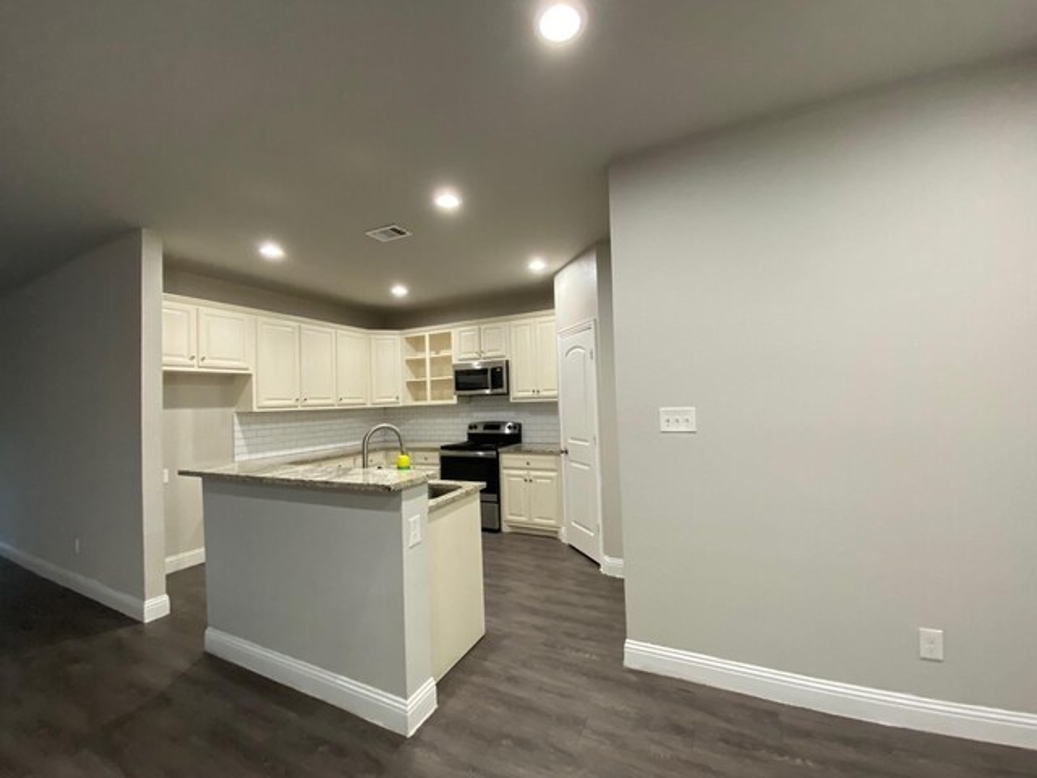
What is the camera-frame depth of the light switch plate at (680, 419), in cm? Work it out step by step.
Edges: (658, 419), (697, 419)
Physical size across the view ≈ 19.1 cm
Apparent size = 697 - 658 = 39 px
Focal length ≈ 450 px
Distance = focal length · physical size / apparent size = 450 · 19.1 / 39 = 220.4 cm
